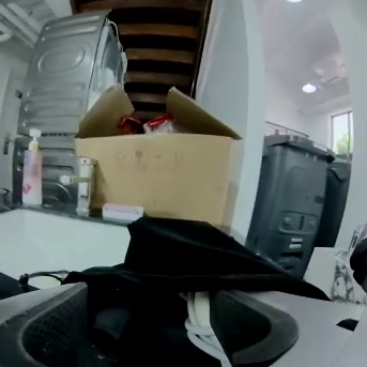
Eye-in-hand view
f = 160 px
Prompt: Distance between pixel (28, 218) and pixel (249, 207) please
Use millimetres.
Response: 893 millimetres.

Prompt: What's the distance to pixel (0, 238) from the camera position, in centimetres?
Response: 18.0 centimetres.

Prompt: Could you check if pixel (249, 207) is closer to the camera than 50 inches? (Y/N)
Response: Y.

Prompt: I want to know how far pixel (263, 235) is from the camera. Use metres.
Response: 0.917 metres.

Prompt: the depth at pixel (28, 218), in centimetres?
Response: 31.8 centimetres.

